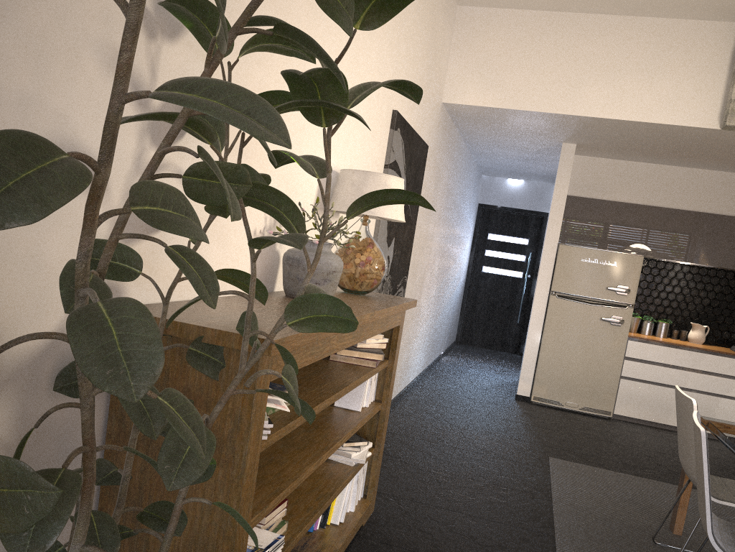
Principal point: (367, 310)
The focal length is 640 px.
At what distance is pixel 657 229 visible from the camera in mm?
6614

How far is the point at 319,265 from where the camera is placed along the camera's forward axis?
2428 millimetres

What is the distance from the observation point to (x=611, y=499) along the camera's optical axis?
13.7ft

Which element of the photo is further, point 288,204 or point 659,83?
point 659,83

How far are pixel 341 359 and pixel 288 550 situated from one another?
106cm

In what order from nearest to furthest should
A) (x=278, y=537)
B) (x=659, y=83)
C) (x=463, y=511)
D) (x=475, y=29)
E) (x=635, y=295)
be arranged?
(x=278, y=537) → (x=463, y=511) → (x=659, y=83) → (x=475, y=29) → (x=635, y=295)

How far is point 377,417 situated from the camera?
3381 millimetres

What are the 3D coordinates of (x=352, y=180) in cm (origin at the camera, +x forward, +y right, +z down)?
(295, -7, -61)

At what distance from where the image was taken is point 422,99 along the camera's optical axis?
4.79 m

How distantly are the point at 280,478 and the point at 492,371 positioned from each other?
21.4ft

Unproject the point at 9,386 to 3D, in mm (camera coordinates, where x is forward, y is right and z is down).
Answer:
(1353, -762, 160)

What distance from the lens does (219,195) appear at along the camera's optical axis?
43.7 inches

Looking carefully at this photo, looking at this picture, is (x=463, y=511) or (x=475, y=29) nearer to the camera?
(x=463, y=511)

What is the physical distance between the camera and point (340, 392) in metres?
2.48

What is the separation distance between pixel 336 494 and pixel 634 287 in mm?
4750

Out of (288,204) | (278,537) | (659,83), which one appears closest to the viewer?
(288,204)

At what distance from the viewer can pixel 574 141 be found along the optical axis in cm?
637

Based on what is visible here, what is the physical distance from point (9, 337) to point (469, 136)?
6247 millimetres

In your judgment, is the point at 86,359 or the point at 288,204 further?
the point at 288,204

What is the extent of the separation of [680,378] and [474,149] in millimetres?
3500

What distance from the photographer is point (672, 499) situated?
4.36 meters

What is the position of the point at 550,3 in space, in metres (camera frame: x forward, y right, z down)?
(5.16, 1.49, -2.49)

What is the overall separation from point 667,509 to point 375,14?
155 inches
